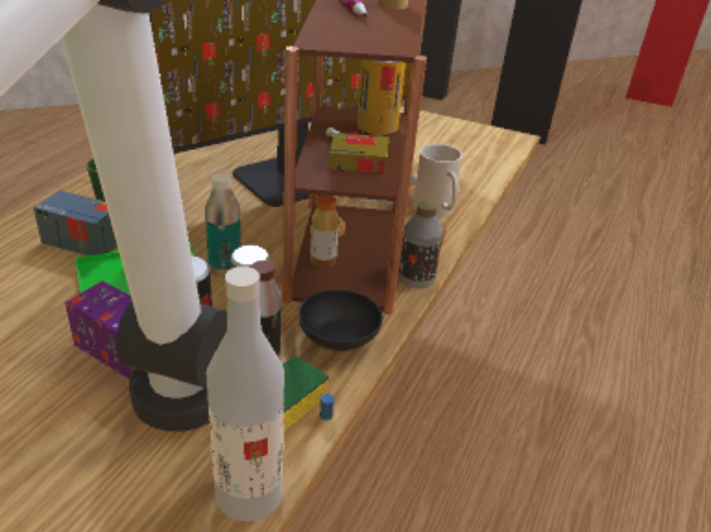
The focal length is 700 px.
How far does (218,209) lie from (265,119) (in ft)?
1.018

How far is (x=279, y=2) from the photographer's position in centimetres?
120.8

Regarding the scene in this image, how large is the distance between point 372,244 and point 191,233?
31.8cm

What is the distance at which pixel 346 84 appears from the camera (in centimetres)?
137.9

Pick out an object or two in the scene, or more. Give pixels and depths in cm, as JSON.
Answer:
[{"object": "bowl", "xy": [340, 318], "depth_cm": 105.0}, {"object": "box", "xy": [74, 224], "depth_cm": 111.8}, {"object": "can", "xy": [379, 96], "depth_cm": 109.6}]

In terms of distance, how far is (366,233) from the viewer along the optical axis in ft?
4.109

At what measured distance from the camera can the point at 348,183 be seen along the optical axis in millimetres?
996

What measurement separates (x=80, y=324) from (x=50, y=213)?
28.9 centimetres

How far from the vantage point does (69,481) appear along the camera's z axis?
0.773m

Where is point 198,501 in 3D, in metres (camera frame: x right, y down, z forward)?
(-0.176, 0.264, 0.766)

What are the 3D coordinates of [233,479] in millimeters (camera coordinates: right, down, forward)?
(-126, 221, 713)

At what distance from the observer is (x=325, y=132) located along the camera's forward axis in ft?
3.731

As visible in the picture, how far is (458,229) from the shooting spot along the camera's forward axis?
4.257 ft

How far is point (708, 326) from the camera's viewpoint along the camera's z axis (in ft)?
7.217

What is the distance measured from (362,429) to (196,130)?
2.861ft
